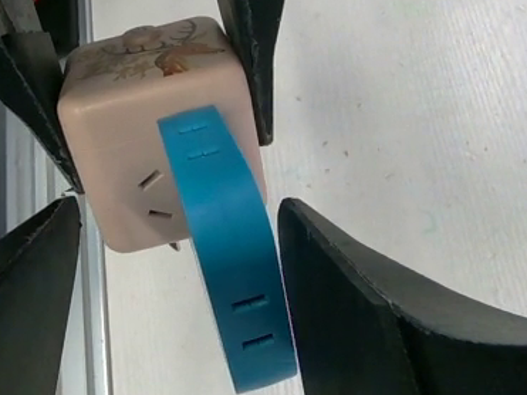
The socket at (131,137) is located 2.8 cm from the end effector's fingertips.
